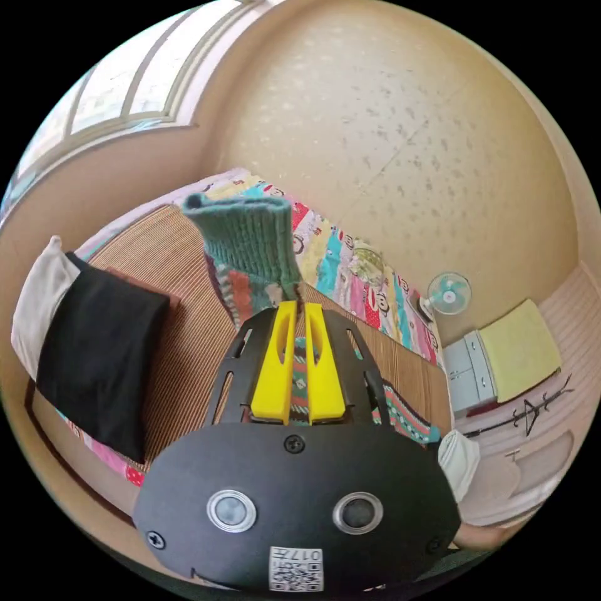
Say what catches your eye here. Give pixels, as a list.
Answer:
- bamboo mat (185, 300)
- patchwork bedspread (351, 256)
- small fan (449, 293)
- grey cabinet (469, 372)
- green sweater (241, 231)
- white pillow (37, 300)

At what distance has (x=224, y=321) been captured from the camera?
1.884 ft

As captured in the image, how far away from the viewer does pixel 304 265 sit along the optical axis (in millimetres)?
934

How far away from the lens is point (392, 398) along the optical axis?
702mm
